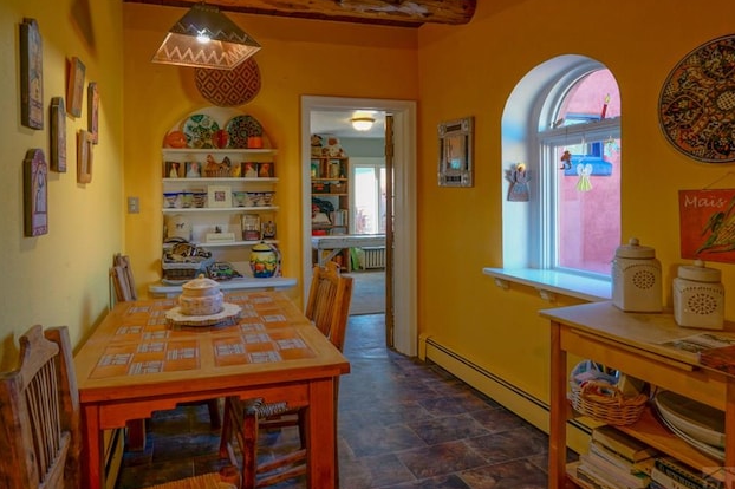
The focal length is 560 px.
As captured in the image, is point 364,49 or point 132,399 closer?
point 132,399

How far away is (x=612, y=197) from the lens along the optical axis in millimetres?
2737

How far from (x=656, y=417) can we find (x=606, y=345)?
0.32 m

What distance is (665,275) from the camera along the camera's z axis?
217cm

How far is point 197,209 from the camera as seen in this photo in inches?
152

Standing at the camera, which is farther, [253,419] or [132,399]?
[253,419]

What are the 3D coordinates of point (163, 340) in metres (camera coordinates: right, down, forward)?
(-0.76, 0.36, 2.09)

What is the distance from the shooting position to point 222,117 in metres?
3.95

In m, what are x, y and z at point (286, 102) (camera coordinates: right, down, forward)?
(-0.57, -1.00, 3.92)

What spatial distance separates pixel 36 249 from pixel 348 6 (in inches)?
90.5

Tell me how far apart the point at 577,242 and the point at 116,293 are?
2475 mm

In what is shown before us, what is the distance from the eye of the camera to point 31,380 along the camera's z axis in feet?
4.09

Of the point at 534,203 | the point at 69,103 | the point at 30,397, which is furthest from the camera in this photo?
the point at 534,203

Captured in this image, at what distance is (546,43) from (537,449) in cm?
202

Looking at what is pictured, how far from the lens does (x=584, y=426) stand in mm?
2603

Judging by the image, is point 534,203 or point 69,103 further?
point 534,203

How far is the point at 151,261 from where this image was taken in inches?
147

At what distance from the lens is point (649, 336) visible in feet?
5.62

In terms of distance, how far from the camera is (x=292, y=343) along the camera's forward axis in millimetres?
2060

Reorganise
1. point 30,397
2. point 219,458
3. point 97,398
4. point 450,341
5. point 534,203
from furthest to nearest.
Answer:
point 450,341, point 534,203, point 219,458, point 97,398, point 30,397

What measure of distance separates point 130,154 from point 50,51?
77.1 inches

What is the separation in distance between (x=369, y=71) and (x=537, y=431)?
268 cm

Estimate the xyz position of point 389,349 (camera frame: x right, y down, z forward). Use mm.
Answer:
(178, 847, 4532)
